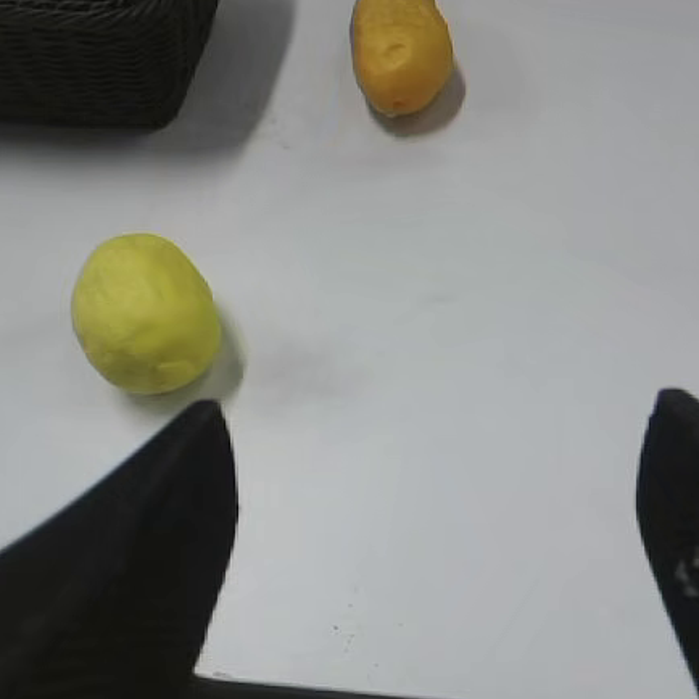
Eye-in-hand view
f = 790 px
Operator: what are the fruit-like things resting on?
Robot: a white surface
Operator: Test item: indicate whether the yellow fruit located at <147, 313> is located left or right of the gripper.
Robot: To line up with the yellow fruit located at <147, 313>, the gripper must shift left.
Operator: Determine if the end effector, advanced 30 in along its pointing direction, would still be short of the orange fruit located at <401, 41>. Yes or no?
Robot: No
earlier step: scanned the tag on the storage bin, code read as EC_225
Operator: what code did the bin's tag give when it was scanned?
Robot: EC_225
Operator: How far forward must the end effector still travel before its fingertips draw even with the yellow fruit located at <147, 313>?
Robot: The approach-axis offset between the TCP and the yellow fruit located at <147, 313> is 8.9 in.
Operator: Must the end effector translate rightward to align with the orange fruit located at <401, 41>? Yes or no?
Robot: No
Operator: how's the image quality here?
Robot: it's a bit soft and low-res, but the main objects are easy to make out.
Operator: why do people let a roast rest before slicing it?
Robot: resting helps the meat hold on to its juices when it's cut.
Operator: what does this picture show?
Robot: a yellow-green fruit-like object and an orange one sit on a white surface near a dark woven container, with black gripper fingers in the foreground.
